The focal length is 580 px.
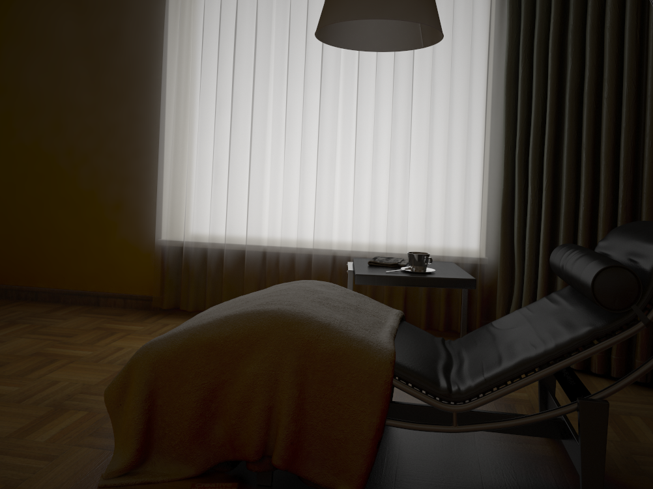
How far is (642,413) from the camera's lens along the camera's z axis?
241 cm

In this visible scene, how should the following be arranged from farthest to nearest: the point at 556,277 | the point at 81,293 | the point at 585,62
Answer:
the point at 81,293
the point at 556,277
the point at 585,62

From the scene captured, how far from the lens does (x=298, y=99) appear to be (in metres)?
3.50

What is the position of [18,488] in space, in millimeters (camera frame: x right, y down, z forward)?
(-867, 682, 1692)

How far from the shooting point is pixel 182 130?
364cm

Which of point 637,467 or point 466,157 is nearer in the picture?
point 637,467

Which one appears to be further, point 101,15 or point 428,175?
point 101,15

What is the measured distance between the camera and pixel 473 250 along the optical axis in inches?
134

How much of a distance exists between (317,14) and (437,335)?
6.83ft

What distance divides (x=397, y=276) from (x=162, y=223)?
1920mm

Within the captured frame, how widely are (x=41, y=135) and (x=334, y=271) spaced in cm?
223

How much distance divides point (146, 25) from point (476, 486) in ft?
10.9

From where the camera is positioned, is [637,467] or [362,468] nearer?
[362,468]

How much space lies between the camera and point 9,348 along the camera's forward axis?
9.73 feet

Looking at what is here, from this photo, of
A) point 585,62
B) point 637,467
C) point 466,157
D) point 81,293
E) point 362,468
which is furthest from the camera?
point 81,293

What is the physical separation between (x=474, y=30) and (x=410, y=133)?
2.29 feet

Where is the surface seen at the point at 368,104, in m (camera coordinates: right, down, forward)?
(0.25, -0.84, 3.41)

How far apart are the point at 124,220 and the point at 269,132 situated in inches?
46.0

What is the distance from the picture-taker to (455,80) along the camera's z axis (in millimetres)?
3302

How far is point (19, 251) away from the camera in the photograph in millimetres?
4026

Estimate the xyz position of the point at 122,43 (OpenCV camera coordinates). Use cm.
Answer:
(-136, -134, 374)

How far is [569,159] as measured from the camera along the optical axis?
2.85 metres

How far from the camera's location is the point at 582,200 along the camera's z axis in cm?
281
